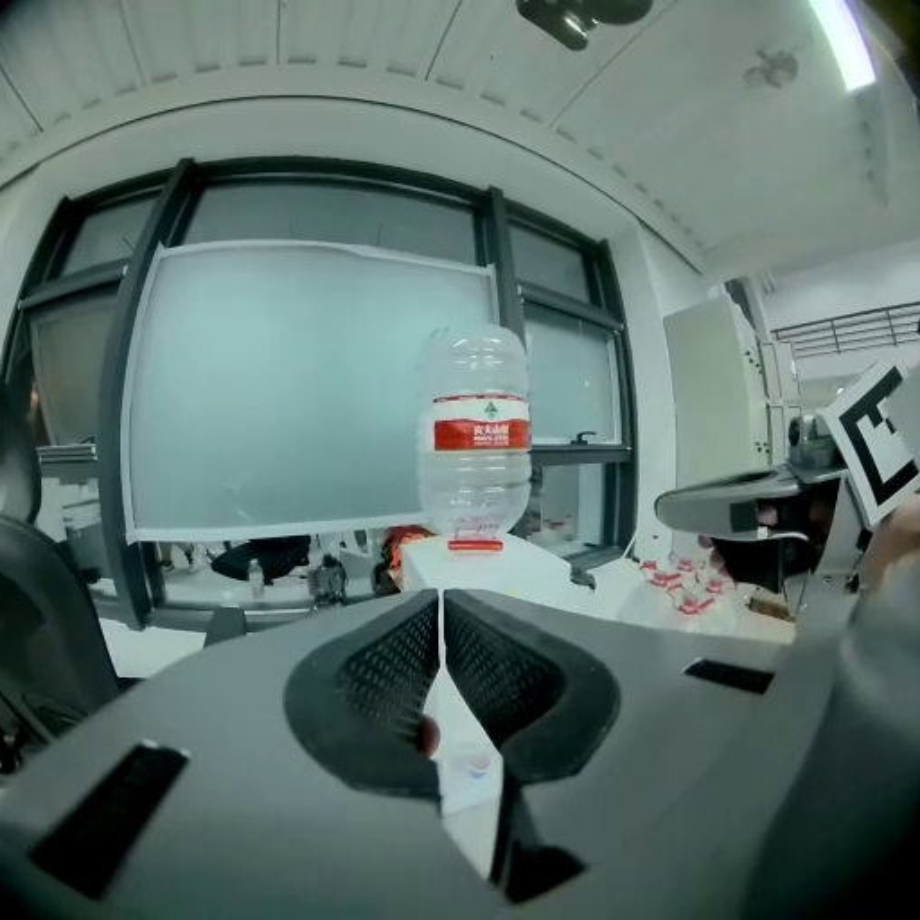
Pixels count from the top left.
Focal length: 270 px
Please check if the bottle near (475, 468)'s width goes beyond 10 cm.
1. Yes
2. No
1.
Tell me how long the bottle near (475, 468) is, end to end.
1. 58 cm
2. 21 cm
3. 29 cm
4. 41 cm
4.
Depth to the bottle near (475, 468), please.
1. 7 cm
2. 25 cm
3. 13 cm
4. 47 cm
4.
